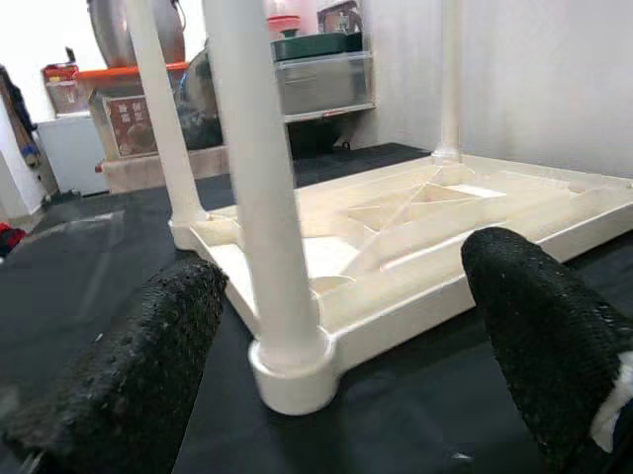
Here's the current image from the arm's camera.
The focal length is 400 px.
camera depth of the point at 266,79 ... 0.20 meters
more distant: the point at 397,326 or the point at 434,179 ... the point at 434,179
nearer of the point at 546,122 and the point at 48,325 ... the point at 48,325
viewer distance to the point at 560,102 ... 0.61 meters
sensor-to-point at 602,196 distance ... 0.43 meters
